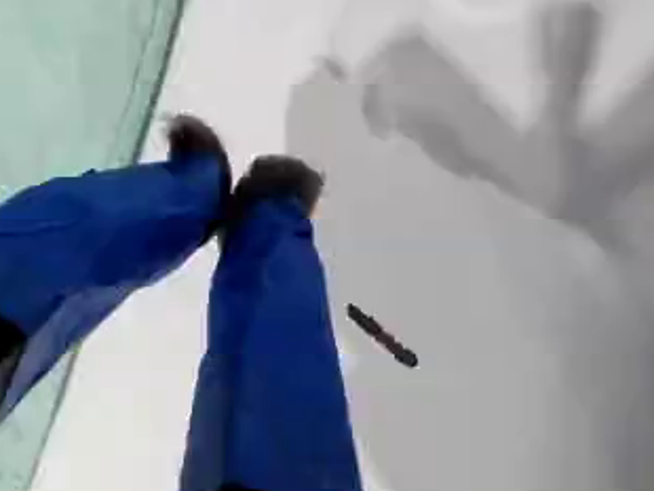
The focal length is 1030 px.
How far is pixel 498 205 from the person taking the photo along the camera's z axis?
0.547ft

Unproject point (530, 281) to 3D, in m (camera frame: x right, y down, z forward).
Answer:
(0.031, 0.006, 0.164)

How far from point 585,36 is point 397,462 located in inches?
3.18

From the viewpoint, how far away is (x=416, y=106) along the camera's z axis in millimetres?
175

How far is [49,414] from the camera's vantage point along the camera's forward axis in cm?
27.3

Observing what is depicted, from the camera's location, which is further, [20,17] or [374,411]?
[20,17]

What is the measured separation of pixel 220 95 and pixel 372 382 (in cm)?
6.6

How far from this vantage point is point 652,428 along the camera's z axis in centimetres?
15.4

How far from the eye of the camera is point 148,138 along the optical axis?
0.226 meters

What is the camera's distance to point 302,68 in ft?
0.631

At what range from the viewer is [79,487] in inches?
10.67

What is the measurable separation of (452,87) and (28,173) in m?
0.132

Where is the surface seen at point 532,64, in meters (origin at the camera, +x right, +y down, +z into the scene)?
(0.030, -0.027, 0.160)

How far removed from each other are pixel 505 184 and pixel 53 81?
4.97 inches

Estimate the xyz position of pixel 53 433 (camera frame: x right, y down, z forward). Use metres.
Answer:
(-0.074, 0.051, 0.274)

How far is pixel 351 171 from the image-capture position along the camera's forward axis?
0.614 feet

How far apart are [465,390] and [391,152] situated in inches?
1.67

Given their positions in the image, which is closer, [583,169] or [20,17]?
[583,169]

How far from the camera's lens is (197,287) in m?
0.221

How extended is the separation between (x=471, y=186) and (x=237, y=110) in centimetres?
5.7
